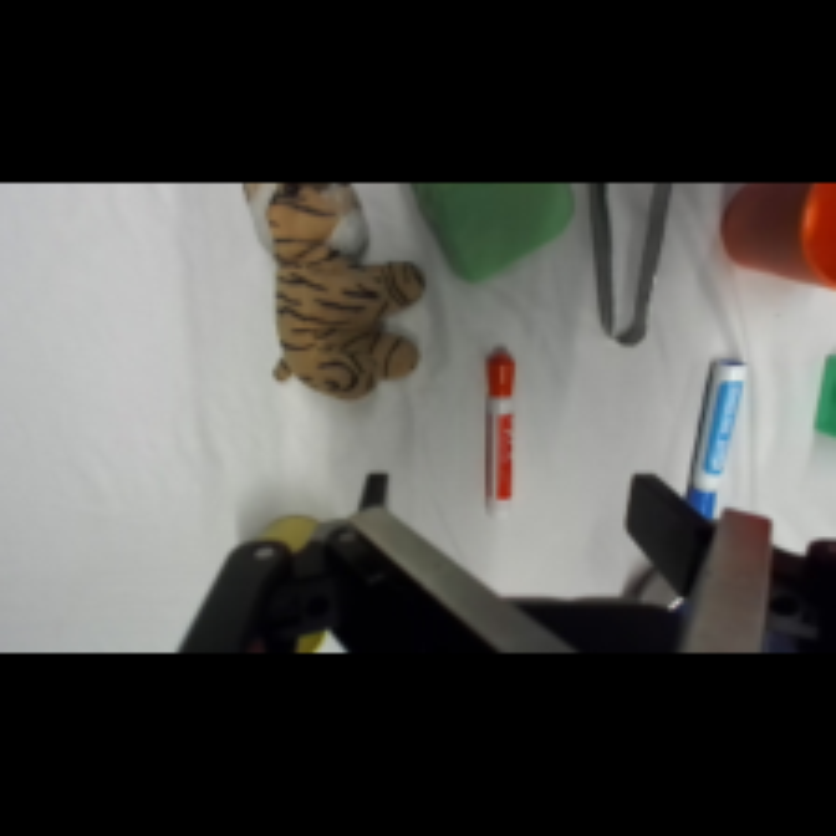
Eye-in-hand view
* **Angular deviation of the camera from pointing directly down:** 18 degrees
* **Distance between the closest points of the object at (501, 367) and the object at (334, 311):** 0.050 m
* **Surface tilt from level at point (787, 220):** 82 degrees
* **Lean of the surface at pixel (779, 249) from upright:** 9 degrees
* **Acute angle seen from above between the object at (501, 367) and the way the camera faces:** 5 degrees
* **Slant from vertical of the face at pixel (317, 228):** 72 degrees
